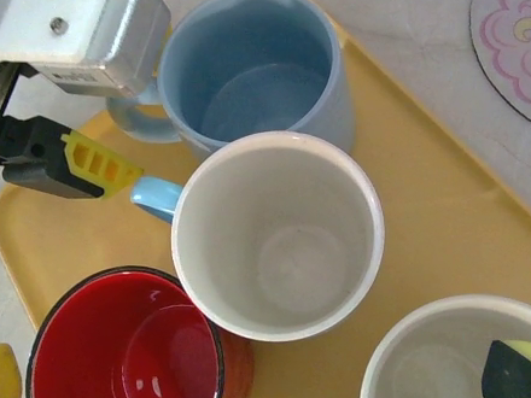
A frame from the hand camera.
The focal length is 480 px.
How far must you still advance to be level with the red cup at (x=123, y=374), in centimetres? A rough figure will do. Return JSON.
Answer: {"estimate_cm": 13}
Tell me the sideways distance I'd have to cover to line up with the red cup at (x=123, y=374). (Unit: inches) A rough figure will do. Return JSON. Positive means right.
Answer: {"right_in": -3}
